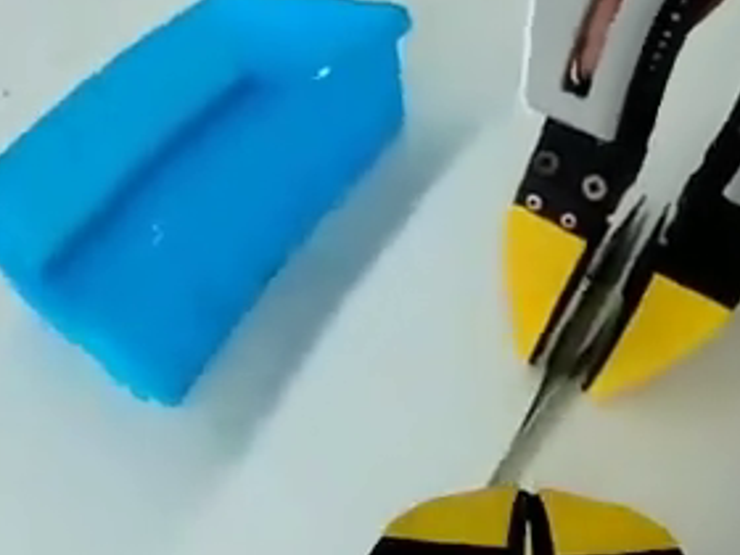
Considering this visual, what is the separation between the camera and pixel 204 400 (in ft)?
0.57

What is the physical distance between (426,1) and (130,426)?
0.28 metres

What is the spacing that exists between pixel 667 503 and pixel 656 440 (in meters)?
0.02

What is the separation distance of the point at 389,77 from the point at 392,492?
0.15 metres

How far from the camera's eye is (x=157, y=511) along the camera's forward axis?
15.2 centimetres

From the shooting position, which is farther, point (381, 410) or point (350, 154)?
point (350, 154)

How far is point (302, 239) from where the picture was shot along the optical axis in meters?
0.20

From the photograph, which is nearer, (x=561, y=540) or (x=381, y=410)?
(x=561, y=540)

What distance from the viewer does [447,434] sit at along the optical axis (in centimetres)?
15.1

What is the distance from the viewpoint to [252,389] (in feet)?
0.56

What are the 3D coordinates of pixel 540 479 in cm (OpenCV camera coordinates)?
(4.2, 5.5, 13.6)

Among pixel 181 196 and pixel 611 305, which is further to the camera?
pixel 181 196

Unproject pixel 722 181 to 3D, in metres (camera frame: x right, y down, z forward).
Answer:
(0.074, -0.020, 0.099)

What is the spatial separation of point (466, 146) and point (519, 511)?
0.524ft

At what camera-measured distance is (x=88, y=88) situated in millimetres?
214

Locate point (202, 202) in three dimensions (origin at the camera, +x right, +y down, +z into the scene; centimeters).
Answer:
(-4.9, -2.0, 15.4)

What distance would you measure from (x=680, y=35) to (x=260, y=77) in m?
0.23

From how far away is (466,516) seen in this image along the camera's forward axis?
0.09m

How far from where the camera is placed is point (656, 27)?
3.71 inches

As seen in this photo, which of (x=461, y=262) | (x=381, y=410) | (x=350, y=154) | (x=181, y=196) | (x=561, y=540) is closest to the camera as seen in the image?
(x=561, y=540)

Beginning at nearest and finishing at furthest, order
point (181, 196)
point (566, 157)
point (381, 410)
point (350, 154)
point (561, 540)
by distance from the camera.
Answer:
1. point (561, 540)
2. point (566, 157)
3. point (381, 410)
4. point (350, 154)
5. point (181, 196)

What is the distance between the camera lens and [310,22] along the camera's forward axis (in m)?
0.23

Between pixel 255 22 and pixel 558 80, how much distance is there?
0.620ft
